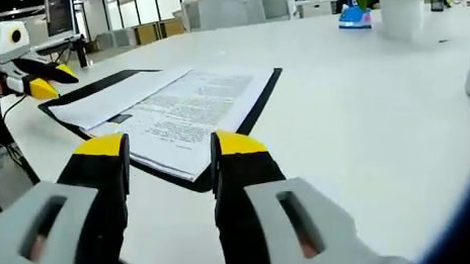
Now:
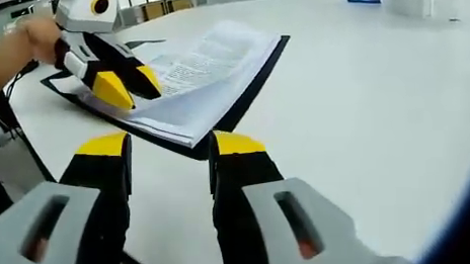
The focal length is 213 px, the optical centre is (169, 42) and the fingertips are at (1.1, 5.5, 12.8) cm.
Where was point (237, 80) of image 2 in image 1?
[233, 114]
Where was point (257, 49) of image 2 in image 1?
[252, 81]
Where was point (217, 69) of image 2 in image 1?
[213, 103]
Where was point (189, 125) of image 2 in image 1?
[190, 161]
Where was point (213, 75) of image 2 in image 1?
[210, 109]
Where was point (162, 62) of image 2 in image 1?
[159, 95]
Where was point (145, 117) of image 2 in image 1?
[145, 151]
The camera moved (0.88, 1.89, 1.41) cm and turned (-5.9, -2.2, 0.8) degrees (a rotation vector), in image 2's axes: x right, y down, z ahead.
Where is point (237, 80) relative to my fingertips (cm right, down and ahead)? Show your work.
Match in image 1: (233, 114)
Lens distortion: too large to triangulate
Depth ≈ 24.1 cm
Right of the camera ≈ 8.1 cm
Down from the camera ≈ 4.5 cm
From the fingertips = (right, down, depth) - fingertips = (8.1, 4.5, 24.1) - (1.1, 5.5, 12.8) = (7.0, -1.0, 11.3) cm
Between the fingers? no
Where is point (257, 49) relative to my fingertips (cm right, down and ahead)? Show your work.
Match in image 1: (252, 81)
Lens distortion: small
Without the rotation = (252, 81) rotated by (5.9, 2.2, -0.8) degrees = (261, 58)
Shift in y = 58 - 49 = 9 px, too small to triangulate
Depth ≈ 32.3 cm
Right of the camera ≈ 14.3 cm
Down from the camera ≈ 1.1 cm
From the fingertips = (right, down, depth) - fingertips = (14.3, 1.1, 32.3) - (1.1, 5.5, 12.8) = (13.2, -4.4, 19.5) cm
Between the fingers? no
